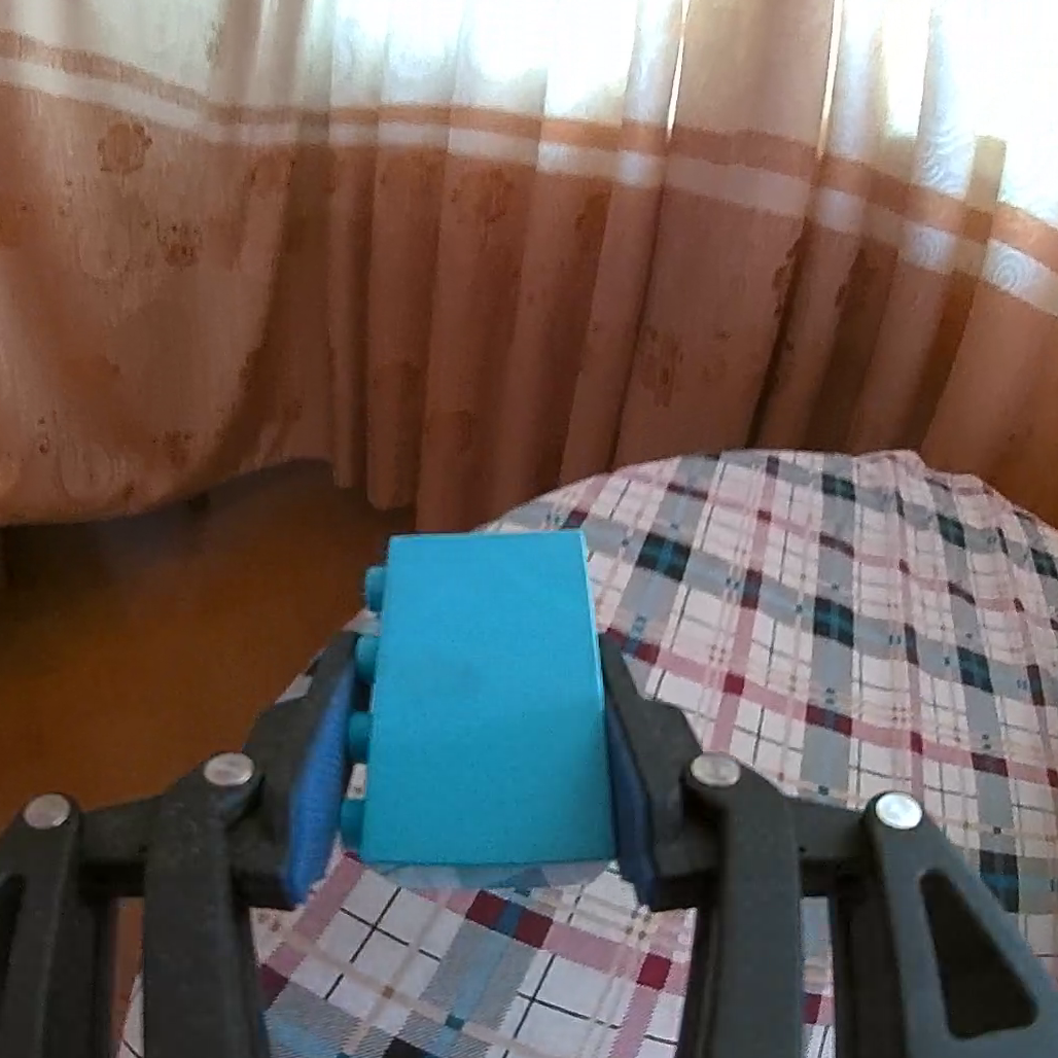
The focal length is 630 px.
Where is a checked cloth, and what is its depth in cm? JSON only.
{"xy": [857, 626], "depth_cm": 22.9}
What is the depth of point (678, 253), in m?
0.54
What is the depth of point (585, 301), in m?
0.66
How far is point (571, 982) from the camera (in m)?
0.12
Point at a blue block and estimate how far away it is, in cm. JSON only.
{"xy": [486, 705], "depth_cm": 9.7}
